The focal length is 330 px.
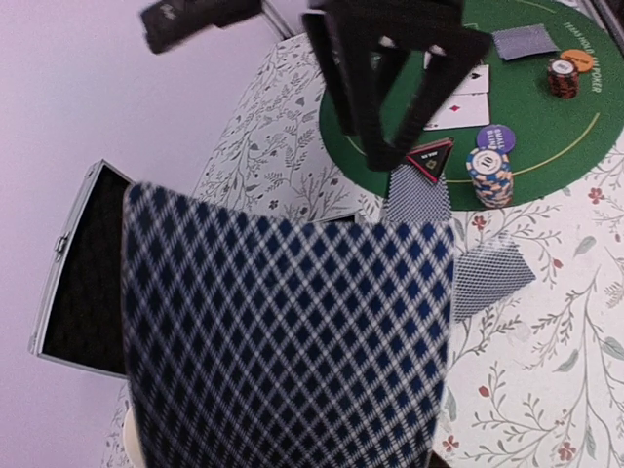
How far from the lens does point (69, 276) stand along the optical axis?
25.0 cm

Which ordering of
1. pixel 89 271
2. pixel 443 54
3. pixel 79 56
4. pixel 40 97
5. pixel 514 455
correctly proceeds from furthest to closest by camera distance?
pixel 79 56
pixel 40 97
pixel 89 271
pixel 514 455
pixel 443 54

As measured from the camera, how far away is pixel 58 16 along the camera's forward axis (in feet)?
1.176

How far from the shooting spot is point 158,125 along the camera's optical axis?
1.811 ft

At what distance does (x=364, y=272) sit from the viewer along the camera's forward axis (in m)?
0.052

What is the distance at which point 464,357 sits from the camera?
0.847ft

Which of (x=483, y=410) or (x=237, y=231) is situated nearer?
(x=237, y=231)

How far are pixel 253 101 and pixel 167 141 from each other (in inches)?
8.17

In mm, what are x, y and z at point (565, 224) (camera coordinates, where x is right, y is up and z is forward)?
(244, 5, 253)

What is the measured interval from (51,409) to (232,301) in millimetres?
611

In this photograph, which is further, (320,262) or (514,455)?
(514,455)

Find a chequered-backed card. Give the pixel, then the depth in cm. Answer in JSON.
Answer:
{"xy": [292, 331], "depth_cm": 5.1}

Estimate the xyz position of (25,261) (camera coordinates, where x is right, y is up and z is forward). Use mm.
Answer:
(-426, -48, 372)

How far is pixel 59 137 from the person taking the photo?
406 millimetres

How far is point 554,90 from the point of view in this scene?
30.0 cm

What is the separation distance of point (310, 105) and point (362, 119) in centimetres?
45.1

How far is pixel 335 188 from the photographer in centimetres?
43.1

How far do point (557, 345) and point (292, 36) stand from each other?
888mm
